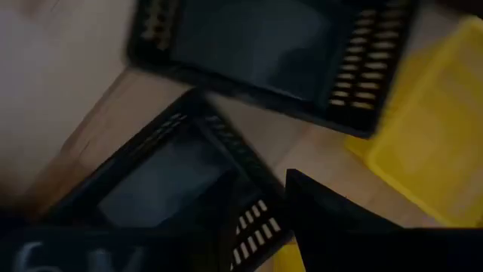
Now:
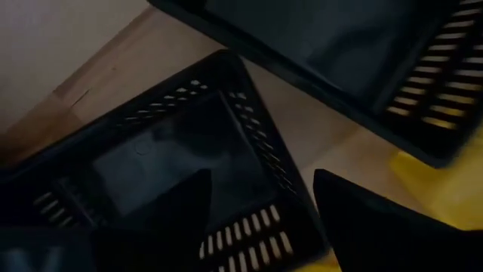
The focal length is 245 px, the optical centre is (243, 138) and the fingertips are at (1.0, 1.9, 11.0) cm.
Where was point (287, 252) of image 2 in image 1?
[277, 232]
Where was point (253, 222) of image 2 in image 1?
[247, 217]
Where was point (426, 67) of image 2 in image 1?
[347, 66]
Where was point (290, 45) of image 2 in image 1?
[245, 71]
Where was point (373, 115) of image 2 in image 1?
[320, 109]
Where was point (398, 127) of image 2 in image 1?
[338, 115]
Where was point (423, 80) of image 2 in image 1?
[348, 76]
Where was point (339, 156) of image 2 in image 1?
[304, 149]
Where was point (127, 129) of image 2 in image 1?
[130, 164]
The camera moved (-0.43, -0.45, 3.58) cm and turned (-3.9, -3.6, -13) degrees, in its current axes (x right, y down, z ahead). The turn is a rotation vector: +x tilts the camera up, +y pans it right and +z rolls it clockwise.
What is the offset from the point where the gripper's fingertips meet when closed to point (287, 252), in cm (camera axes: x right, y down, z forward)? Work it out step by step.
Match in image 1: (277, 232)
Lens distortion: small
Without the rotation = (277, 232) rotated by (3.9, 3.6, 13) degrees = (272, 221)
Disparity in y = 221 - 252 = -31 px
Pixels from centre = 221 - 138 = 83 px
Depth = (focal length * move down - pixels from centre * move ahead) / disparity = (245 * (-0.45) - 83 * 3.58) / (-31) = (-110.25 - 297.14) / (-31) = -407.39 / (-31) = 13.1 cm
Right of the camera = (x - centre x) * depth / focal length = (287 - 243) * 13.1 / 245 = 2.4 cm
Down from the camera = (y - centre y) * depth / focal length = (252 - 138) * 13.1 / 245 = 6.1 cm
From the fingertips = (right, down, depth) - fingertips = (2.4, 6.1, 13.1) - (1.0, 1.9, 11.0) = (1.4, 4.2, 2.1) cm
Between the fingers? no
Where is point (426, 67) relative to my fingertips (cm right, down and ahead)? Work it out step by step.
Match in image 1: (347, 66)
Lens distortion: small
Without the rotation = (347, 66) rotated by (3.9, 3.6, 13) degrees = (384, 74)
Disparity in x = 384 - 426 = -42 px
Pixels from centre = 384 - 243 = 141 px
Depth = (focal length * move right - pixels from centre * move ahead) / disparity = (245 * (-0.43) - 141 * 3.58) / (-42) = (-105.35 - 504.78) / (-42) = -610.13 / (-42) = 14.5 cm
Right of the camera: about 11.0 cm
Down from the camera: about -4.2 cm
From the fingertips = (right, down, depth) - fingertips = (11.0, -4.2, 14.5) - (1.0, 1.9, 11.0) = (10.0, -6.1, 3.5) cm
Between the fingers? no
